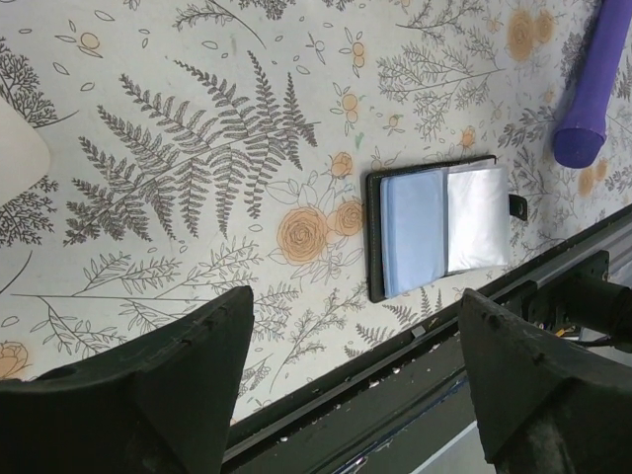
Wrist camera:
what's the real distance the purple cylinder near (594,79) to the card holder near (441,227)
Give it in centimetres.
25.6
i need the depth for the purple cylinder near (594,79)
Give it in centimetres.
42.3
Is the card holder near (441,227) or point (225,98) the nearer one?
point (225,98)
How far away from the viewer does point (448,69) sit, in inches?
13.5
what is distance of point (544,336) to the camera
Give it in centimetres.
9.4
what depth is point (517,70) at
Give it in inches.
15.4
